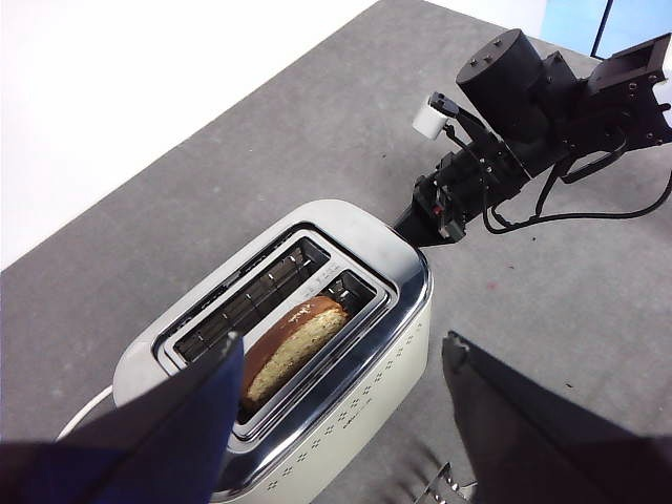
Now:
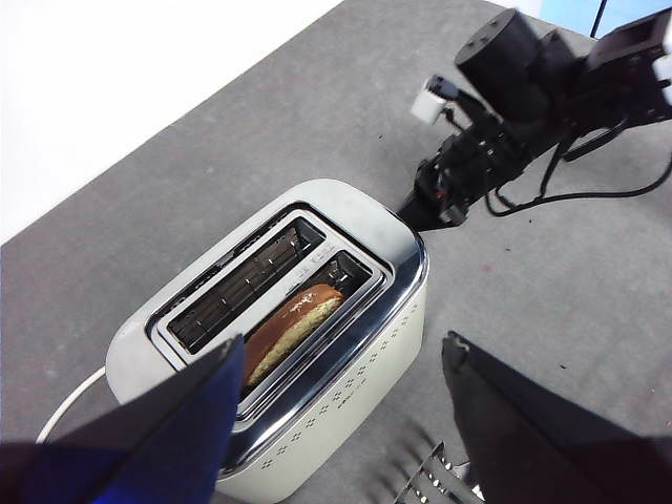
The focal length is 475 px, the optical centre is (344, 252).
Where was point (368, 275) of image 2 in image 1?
[372, 294]
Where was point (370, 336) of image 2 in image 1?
[375, 355]
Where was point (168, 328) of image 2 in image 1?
[175, 348]
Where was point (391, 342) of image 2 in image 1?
[396, 362]
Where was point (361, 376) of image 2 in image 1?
[367, 396]
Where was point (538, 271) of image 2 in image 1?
[542, 288]
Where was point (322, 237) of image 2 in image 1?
[327, 257]
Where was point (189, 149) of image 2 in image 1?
[196, 169]
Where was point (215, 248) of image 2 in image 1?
[222, 268]
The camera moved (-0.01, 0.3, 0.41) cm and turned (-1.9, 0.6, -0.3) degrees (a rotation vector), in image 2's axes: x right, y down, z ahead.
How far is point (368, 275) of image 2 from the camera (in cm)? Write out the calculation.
In image 1: (372, 294)
Lens distortion: small
With the camera's turn undone = (372, 294) rotated by (1.9, -0.6, 0.3) degrees = (367, 278)
Shift in y = 278 - 275 = 3 px, too small to triangulate
Depth by eye ≈ 38.0 cm
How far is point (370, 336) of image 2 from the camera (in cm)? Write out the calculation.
In image 1: (375, 355)
Lens distortion: small
With the camera's turn undone = (375, 355) rotated by (1.9, -0.6, 0.3) degrees = (369, 339)
Shift in y = 339 - 336 = 3 px, too small to triangulate
Depth by eye ≈ 34.8 cm
